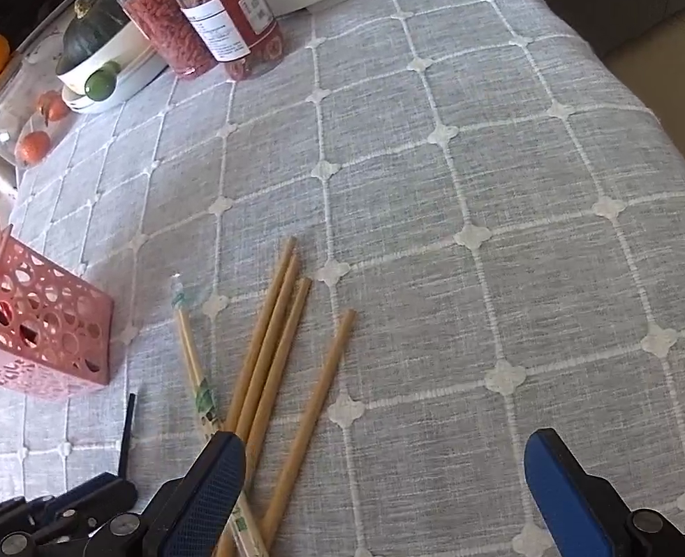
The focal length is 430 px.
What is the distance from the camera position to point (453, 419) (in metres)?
0.166

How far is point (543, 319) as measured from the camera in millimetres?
169

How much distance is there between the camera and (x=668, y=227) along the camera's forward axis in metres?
0.161

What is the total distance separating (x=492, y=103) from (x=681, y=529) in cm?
23.8

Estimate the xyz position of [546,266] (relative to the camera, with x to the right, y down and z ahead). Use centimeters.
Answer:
(9.1, -0.7, 17.8)

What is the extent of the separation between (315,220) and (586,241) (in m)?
0.140

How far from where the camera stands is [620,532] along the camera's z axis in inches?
2.32

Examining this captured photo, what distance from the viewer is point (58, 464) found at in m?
0.237

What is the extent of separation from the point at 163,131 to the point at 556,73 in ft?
0.992

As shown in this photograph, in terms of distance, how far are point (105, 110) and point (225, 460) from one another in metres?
0.448

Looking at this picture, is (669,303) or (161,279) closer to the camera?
(669,303)

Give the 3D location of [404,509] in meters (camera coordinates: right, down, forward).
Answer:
(0.024, 0.094, 0.157)

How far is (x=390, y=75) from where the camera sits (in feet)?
0.868

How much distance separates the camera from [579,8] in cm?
43.4

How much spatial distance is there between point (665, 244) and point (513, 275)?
78 mm

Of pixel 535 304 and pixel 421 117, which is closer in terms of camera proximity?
pixel 535 304

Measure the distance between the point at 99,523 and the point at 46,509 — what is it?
34mm

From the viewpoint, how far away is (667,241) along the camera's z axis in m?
0.159

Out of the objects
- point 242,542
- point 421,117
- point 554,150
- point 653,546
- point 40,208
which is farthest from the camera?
point 40,208

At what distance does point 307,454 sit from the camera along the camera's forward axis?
18.2 cm

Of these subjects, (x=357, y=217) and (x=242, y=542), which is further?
(x=357, y=217)

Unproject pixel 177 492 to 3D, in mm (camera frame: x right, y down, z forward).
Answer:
(-38, 46, 82)

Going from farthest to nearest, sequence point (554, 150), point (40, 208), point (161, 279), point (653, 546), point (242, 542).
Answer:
1. point (40, 208)
2. point (161, 279)
3. point (554, 150)
4. point (242, 542)
5. point (653, 546)
